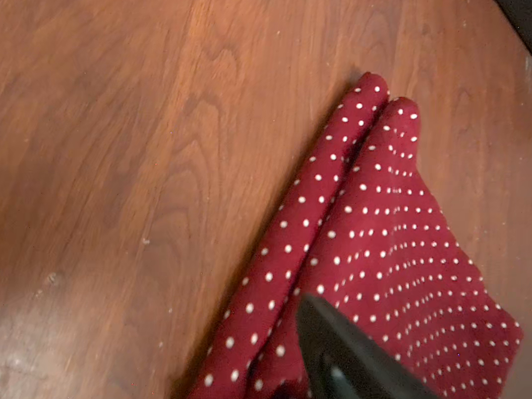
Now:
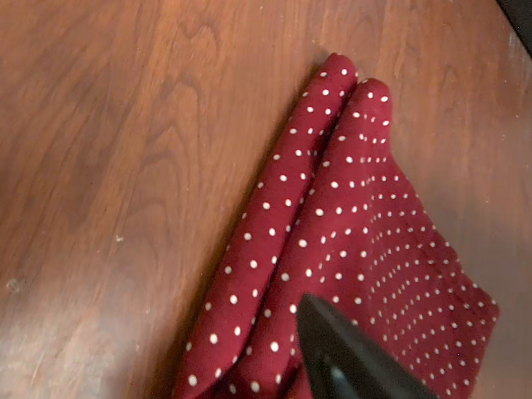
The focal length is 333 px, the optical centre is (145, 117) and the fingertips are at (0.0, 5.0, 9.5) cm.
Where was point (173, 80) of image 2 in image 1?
[196, 98]
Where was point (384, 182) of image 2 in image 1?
[410, 195]
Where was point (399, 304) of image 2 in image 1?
[422, 314]
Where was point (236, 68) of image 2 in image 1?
[254, 87]
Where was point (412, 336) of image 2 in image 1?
[434, 347]
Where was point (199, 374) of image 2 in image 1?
[217, 371]
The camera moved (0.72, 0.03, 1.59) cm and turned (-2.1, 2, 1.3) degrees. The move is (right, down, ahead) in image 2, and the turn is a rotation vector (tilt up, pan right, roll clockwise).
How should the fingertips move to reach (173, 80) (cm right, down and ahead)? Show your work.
In image 1: (196, 98)
Lens distortion: small
Without the rotation = (196, 98) rotated by (2.1, -2, -1.3) degrees = (184, 85)
Disparity in x = 184 - 173 = 11 px
Pixels from centre = 184 - 145 = 39 px
Depth = (focal length * move right - pixels from centre * move ahead) / disparity = (333 * 0.72 - 39 * 1.59) / 11 = (239.76 - 62.01) / 11 = 177.75 / 11 = 16.2 cm
Right of the camera = (x - centre x) * depth / focal length = (173 - 145) * 16.2 / 333 = 1.4 cm
Down from the camera = (y - centre y) * depth / focal length = (80 - 117) * 16.2 / 333 = -1.8 cm
Offset = (right, down, depth) - fingertips = (1.4, -1.8, 16.2) - (0.0, 5.0, 9.5) = (1.4, -6.8, 6.7) cm
Would closing now pinch that exact spot? no
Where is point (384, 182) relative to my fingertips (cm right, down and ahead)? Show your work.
In image 1: (410, 195)
Lens distortion: small
Without the rotation = (410, 195) rotated by (2.1, -2, -1.3) degrees = (391, 175)
Disparity in x = 391 - 384 = 7 px, too small to triangulate
Depth by eye: about 22.6 cm
Right of the camera: about 16.3 cm
Down from the camera: about 4.1 cm
Offset = (right, down, depth) - fingertips = (16.3, 4.1, 22.6) - (0.0, 5.0, 9.5) = (16.3, -0.9, 13.1) cm
Would closing now pinch that exact spot? no
